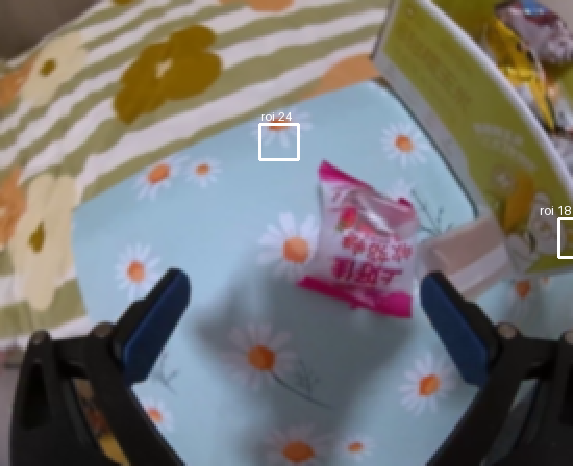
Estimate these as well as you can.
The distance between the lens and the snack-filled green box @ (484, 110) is 16.0 cm.
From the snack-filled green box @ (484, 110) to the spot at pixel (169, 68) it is 61.0 cm.
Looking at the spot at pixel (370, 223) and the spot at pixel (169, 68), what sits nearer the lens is the spot at pixel (370, 223).
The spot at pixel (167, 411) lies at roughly 20.3 cm from the camera.
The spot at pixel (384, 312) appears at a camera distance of 21.7 cm.
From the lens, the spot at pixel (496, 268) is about 19.7 cm away.
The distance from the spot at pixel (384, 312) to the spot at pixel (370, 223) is 8.3 cm.
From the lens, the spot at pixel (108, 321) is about 21.8 cm away.
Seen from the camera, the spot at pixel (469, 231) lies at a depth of 21.5 cm.
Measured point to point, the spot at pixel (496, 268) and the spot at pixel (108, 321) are 37.3 cm apart.
